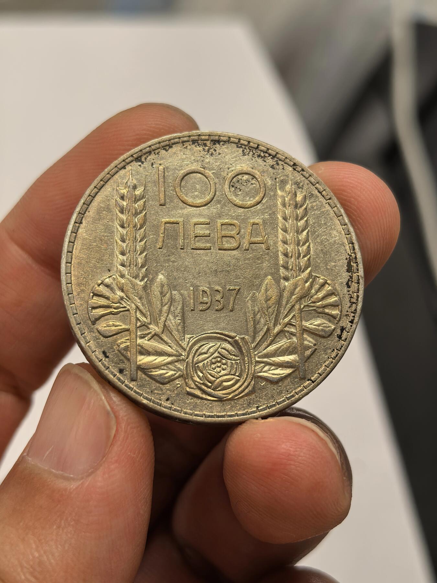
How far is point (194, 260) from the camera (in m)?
0.100
